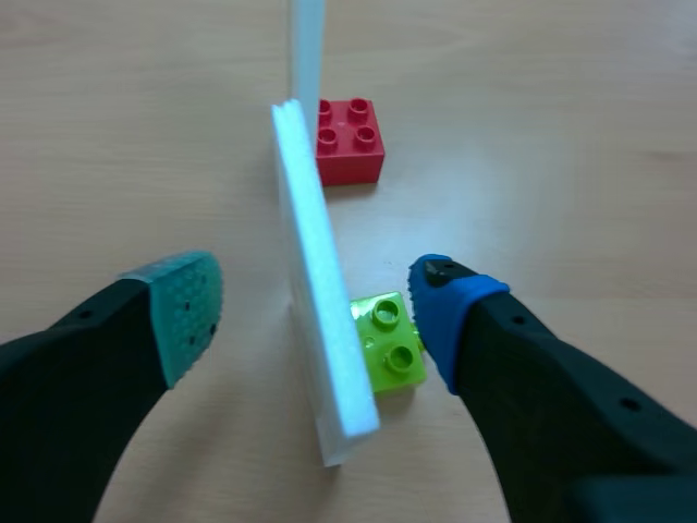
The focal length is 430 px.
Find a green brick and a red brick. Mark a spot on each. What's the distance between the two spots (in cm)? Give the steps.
Green brick: pixel (389, 340), depth ≈ 15.5 cm
Red brick: pixel (349, 140), depth ≈ 18.1 cm
Offset in the image plane ≈ 8.2 cm
Depth offset = 18.1 - 15.5 = 2.6 cm
Distance = √(offset in the image plane² + depth offset²) = √(8.2² + 2.6²) = 8.6 cm
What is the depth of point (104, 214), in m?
0.18
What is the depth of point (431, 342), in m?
0.13
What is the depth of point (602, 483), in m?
0.05
